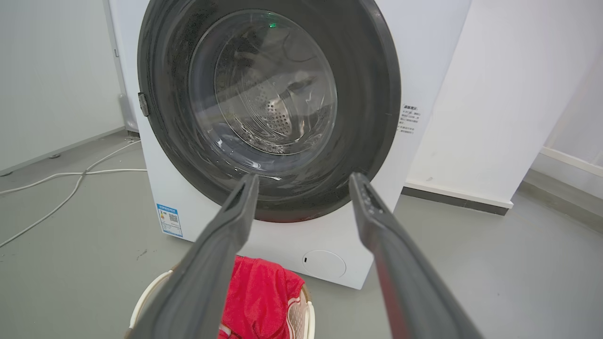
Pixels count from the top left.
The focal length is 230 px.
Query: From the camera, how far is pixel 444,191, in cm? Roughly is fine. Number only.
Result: 108
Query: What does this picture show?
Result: Two gripper fingers point toward a white front-loading washing machine with a closed round door, and a basket holding red cloth sits on the grey floor in front of it.
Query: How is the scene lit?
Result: Brightly and fairly evenly
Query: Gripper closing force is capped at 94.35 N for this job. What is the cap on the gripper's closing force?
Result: 94.35 N
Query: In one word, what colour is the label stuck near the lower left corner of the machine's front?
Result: Blue
